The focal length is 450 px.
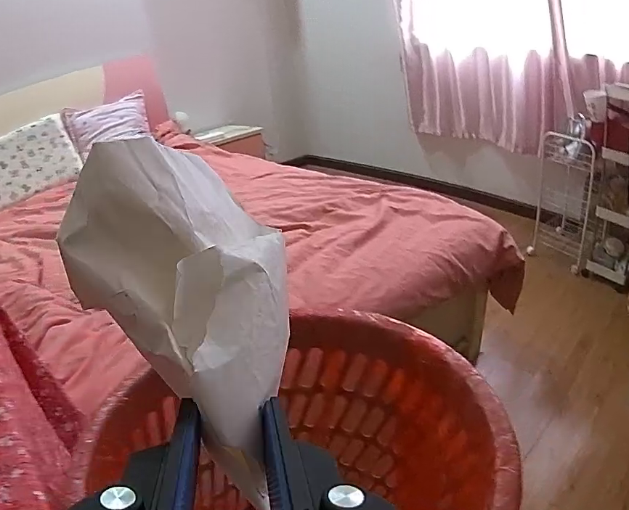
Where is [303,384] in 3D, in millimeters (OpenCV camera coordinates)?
(-8, 110, 373)

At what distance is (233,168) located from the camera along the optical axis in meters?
1.715

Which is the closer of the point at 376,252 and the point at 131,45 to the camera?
the point at 376,252

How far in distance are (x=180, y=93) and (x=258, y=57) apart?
65.9 centimetres

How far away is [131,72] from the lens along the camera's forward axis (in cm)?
222.1

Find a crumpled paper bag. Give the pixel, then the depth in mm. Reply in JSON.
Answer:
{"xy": [176, 271], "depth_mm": 115}

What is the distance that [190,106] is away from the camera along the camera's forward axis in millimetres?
2604

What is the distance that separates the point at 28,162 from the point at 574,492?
7.890 ft

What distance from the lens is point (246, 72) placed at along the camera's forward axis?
2.819 metres

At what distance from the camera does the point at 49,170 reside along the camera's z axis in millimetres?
1825

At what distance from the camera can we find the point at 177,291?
112 mm

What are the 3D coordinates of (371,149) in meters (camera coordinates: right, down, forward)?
(0.389, -0.694, 2.905)

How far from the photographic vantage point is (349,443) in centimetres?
38.7

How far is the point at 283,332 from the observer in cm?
12.7

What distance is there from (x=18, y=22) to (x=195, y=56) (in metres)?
1.103

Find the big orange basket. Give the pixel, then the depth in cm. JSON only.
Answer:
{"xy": [387, 381], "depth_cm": 34.0}

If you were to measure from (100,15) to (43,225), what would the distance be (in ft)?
4.608

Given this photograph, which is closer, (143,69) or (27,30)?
(27,30)

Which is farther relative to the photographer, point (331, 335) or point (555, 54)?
point (555, 54)
